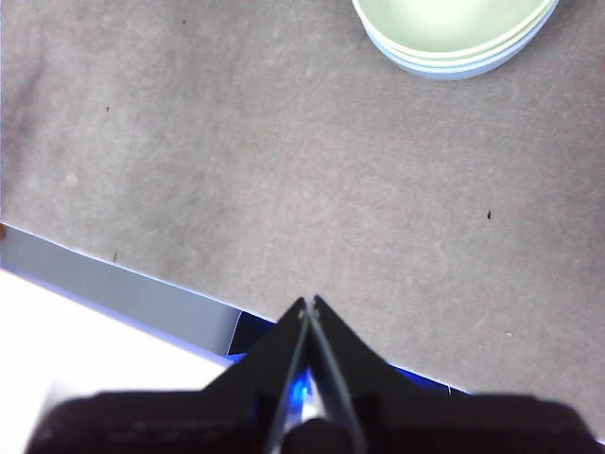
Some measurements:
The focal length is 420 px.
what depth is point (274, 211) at 38.0 cm
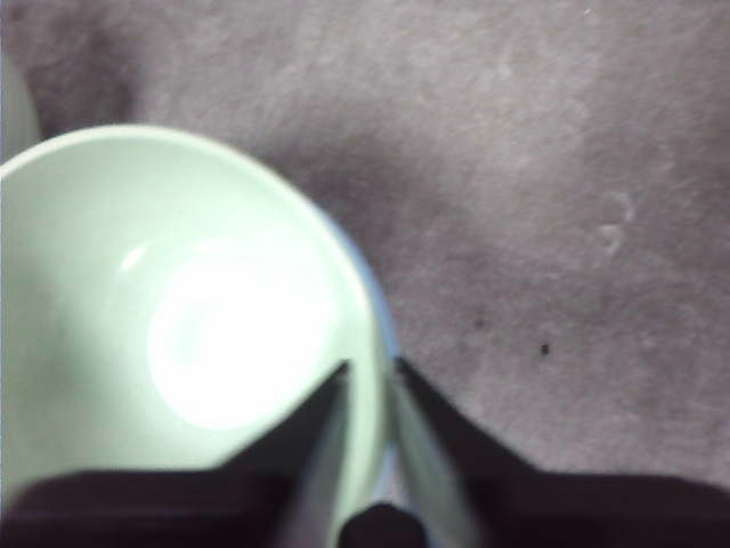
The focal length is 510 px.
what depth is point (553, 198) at 18.9 cm
